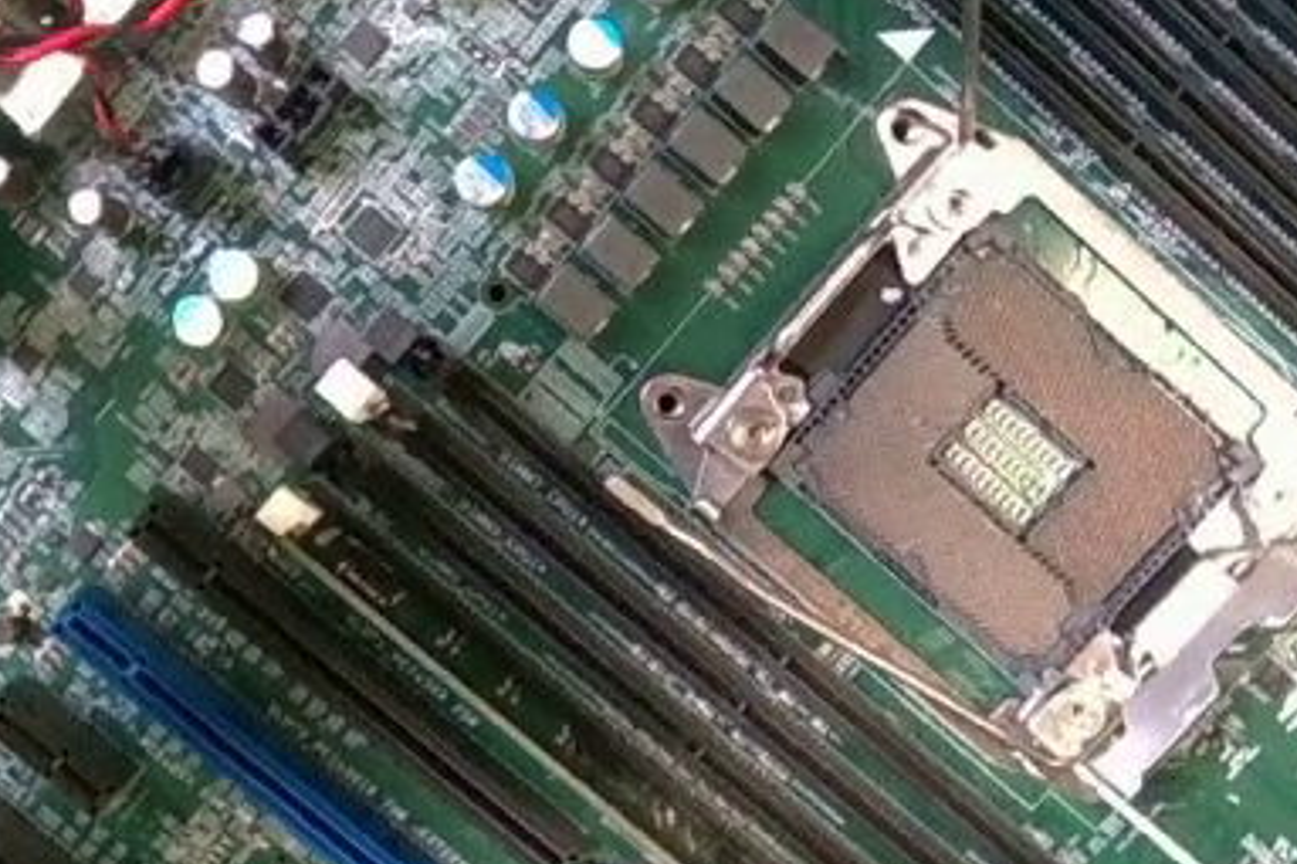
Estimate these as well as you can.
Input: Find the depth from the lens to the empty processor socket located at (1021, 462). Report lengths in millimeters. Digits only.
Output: 211
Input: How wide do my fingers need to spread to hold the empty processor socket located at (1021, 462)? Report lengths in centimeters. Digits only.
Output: 5.7
